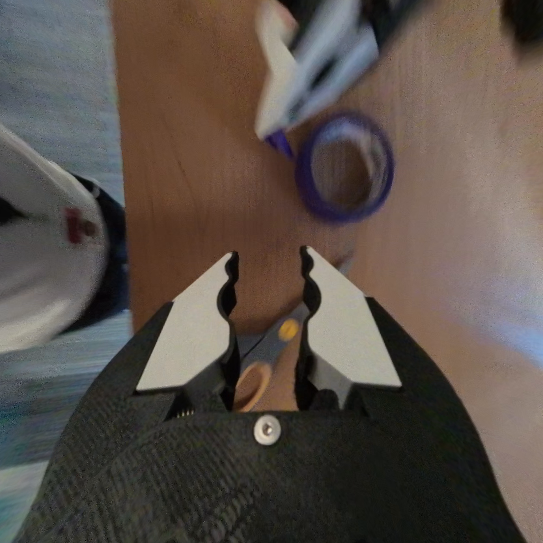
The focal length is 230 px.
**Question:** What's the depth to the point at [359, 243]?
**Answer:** About 25 cm.

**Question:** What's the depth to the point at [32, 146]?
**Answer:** About 114 cm.

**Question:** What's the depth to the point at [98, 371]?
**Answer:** About 124 cm.

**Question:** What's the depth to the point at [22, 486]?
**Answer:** About 119 cm.

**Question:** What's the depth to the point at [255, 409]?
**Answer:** About 23 cm.

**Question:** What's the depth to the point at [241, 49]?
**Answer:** About 21 cm.

